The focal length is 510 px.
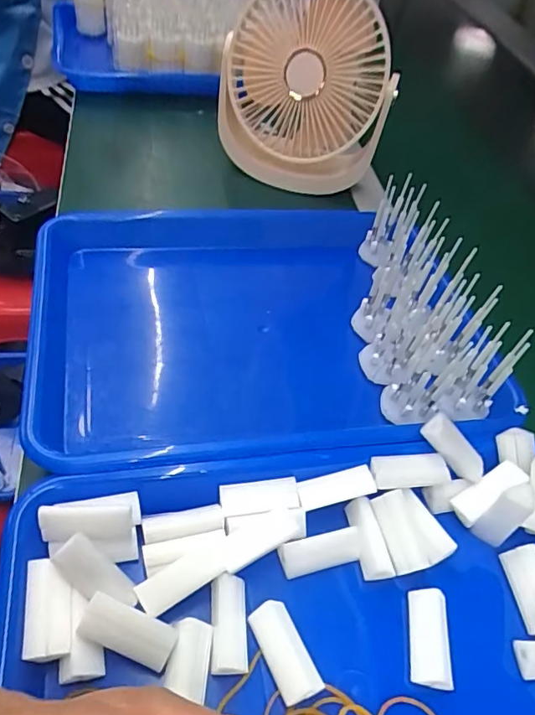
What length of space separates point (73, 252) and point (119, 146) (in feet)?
0.663

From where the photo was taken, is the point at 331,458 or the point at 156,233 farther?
the point at 156,233

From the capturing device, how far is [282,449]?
0.304m

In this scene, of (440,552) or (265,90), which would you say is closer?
(440,552)

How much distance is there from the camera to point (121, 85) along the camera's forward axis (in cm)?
63.8

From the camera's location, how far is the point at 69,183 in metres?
0.580

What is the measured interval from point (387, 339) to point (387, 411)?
0.171 feet

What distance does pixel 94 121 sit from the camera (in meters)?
0.576

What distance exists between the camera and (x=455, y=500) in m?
0.312

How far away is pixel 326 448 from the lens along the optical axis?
0.310m

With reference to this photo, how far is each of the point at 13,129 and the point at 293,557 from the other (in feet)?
3.479

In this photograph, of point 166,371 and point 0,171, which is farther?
point 0,171

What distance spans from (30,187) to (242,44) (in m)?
0.762

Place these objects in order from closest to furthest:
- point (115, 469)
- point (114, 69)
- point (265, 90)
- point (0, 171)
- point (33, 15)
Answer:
point (115, 469)
point (265, 90)
point (114, 69)
point (33, 15)
point (0, 171)

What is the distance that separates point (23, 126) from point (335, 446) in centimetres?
106.7

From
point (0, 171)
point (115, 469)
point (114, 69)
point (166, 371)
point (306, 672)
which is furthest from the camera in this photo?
point (0, 171)

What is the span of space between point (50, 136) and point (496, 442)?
3.472 ft

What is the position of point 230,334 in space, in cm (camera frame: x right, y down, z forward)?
(-2.9, -1.6, 39.5)

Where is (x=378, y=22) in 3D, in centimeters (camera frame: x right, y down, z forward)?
(9.3, -28.1, 46.5)

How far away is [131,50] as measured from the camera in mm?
610

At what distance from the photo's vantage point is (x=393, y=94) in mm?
504

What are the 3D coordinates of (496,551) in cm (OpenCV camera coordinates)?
(13.8, 11.7, 30.4)

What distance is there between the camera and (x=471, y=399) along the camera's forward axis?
0.365 metres
